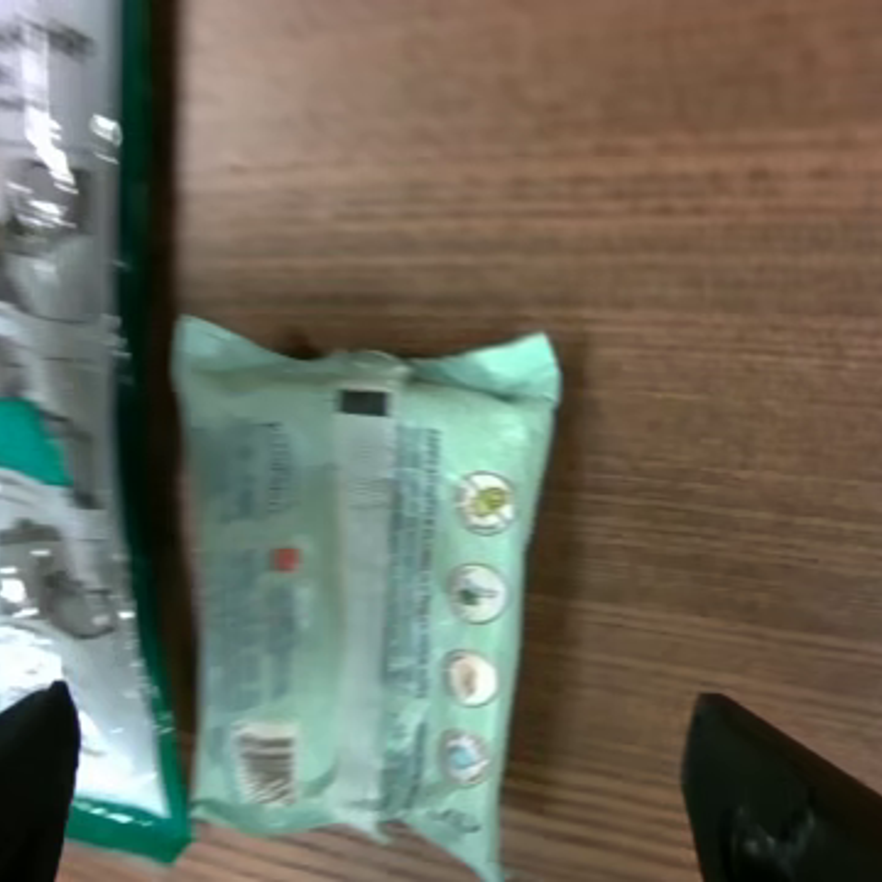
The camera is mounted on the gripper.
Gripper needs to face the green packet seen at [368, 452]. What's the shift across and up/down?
0.1 inches left, 0.1 inches up
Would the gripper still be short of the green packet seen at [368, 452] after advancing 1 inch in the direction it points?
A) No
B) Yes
B) Yes
